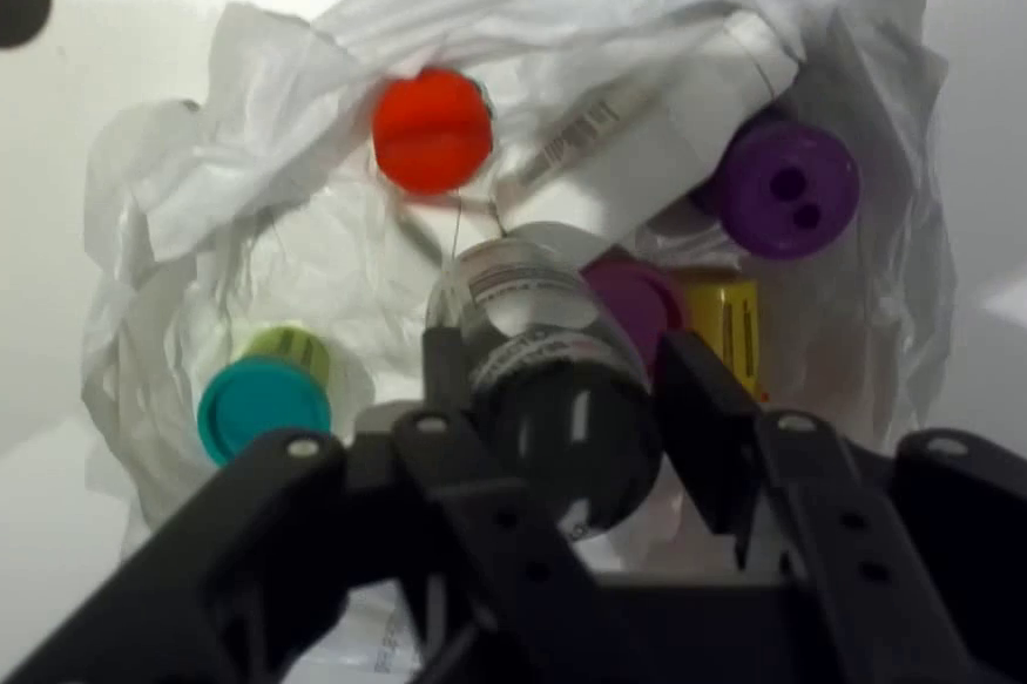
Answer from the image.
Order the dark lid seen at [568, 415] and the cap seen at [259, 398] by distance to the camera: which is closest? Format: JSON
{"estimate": "dark lid"}

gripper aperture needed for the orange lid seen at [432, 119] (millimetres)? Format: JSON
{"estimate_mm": 42}

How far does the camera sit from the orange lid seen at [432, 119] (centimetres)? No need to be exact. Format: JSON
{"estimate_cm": 30}

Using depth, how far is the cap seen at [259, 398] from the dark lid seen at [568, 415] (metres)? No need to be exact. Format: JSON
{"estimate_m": 0.19}

